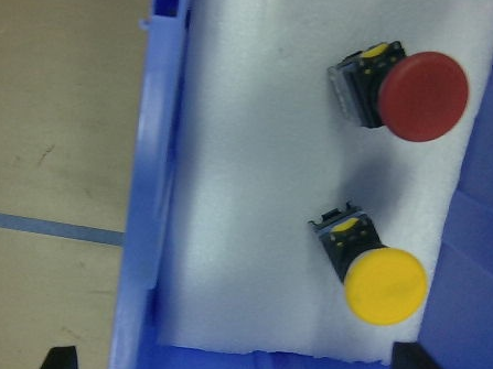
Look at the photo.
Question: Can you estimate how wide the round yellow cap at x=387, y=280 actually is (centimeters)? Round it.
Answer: 4

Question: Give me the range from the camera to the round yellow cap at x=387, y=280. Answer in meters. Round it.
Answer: 0.23

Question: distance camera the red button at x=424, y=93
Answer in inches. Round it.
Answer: 8

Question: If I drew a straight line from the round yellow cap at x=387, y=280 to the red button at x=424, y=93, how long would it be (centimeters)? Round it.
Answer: 9

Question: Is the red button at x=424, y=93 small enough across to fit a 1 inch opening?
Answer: No.

